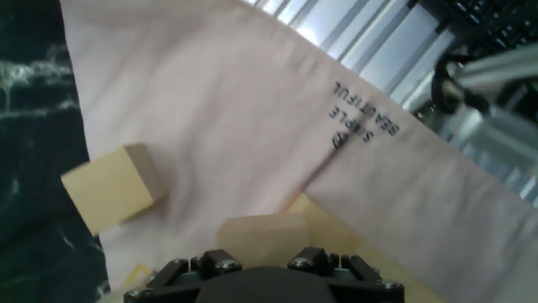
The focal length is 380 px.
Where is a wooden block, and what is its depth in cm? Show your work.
Location: (114, 185)
Opposite edges: (100, 157), (130, 215)
Apparent span = sqrt((130 - 100)^2 + (215 - 157)^2) = 65 px
True span: about 5.7 cm
Depth = focal length * true span / apparent span = 380 * 5.7 / 65 = 33.3 cm
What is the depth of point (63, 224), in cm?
38.7
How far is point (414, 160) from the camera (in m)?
0.403
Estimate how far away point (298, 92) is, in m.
0.395
